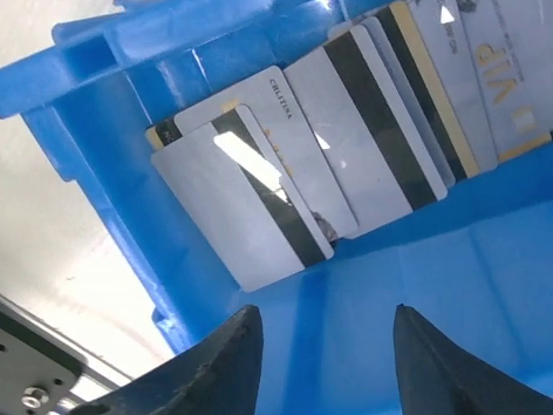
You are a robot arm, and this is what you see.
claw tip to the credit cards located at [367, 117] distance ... 4.5in
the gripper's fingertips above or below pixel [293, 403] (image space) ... above
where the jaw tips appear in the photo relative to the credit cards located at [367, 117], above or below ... below
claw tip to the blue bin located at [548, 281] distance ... 4.3in
